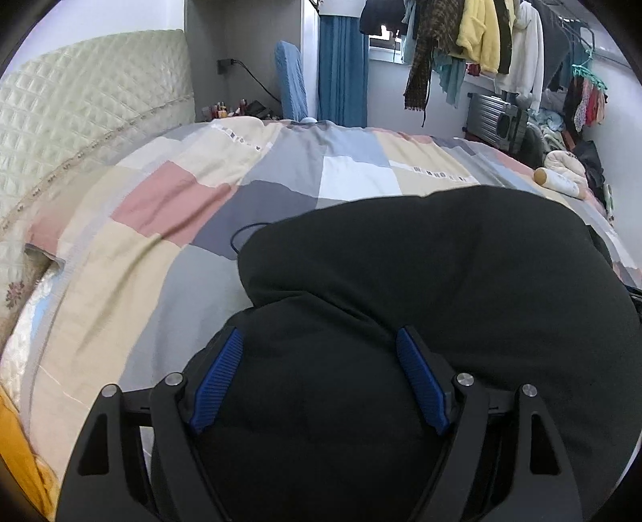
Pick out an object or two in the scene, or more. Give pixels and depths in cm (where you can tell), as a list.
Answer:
- quilted headboard [80,112]
- large black padded garment [441,261]
- patchwork bedspread [160,200]: 35.0 cm

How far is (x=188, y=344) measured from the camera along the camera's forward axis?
0.656ft

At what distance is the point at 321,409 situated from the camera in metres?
0.086

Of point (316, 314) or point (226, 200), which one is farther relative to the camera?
point (226, 200)

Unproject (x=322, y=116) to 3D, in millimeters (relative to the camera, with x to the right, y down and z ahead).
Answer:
(37, -1198, 1750)

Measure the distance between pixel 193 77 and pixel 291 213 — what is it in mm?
947

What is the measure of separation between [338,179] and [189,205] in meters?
0.281

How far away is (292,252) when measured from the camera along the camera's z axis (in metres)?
0.138

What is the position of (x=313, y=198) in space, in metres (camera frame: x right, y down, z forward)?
(-0.006, -0.111, 0.406)

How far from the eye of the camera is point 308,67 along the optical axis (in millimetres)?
1089

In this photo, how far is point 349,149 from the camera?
56.1 cm

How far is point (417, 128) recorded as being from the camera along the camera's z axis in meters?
1.837

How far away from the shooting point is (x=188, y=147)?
0.442 meters

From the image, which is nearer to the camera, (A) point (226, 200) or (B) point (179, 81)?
(A) point (226, 200)

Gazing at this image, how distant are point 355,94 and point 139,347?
2.087 metres

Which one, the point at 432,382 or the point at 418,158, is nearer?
the point at 432,382

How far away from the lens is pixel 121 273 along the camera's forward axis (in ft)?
0.805

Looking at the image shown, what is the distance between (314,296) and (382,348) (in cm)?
4.2
